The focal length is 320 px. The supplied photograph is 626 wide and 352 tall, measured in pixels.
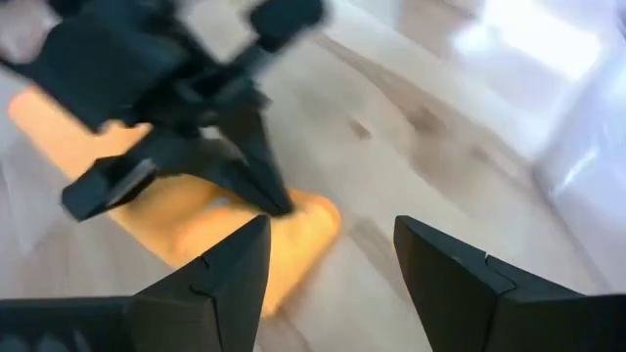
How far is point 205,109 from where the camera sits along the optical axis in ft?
0.567

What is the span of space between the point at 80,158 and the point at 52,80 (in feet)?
0.556

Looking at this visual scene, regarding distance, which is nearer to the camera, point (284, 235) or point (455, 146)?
point (284, 235)

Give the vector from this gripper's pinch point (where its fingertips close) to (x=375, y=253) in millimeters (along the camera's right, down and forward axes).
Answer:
(28, 28, 85)

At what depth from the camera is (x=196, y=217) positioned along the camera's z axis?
0.203 metres

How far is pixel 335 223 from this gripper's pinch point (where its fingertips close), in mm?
93

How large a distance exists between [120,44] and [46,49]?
2.6 centimetres

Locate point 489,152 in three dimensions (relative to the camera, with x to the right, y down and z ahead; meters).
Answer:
(0.118, -0.017, 0.211)

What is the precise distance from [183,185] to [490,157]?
8.23 inches

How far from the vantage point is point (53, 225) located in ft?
0.817

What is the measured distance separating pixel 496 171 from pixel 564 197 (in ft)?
0.129

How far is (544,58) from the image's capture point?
0.779 ft

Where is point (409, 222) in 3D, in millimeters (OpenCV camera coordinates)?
(29, 14, 96)

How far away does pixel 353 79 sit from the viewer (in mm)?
261

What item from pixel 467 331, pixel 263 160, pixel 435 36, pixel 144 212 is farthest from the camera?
pixel 435 36

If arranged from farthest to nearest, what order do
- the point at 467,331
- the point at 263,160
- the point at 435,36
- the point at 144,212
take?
the point at 435,36 > the point at 144,212 > the point at 263,160 > the point at 467,331

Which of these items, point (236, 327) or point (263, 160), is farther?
point (263, 160)

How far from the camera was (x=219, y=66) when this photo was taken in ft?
0.583

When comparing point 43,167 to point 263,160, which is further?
point 43,167

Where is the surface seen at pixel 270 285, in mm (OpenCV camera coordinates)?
(-24, 60, 178)

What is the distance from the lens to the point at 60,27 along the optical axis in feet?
0.368

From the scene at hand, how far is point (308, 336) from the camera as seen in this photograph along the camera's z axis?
180 mm

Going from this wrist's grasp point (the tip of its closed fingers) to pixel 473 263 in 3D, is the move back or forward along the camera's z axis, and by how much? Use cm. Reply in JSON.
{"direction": "back", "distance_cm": 4.0}

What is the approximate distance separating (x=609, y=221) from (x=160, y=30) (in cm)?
24.9

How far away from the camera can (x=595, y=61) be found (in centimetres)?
22.8

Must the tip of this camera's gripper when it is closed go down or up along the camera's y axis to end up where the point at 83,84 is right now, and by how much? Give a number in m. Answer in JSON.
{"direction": "up", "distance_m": 0.053}

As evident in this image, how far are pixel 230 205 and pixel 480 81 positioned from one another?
204 millimetres
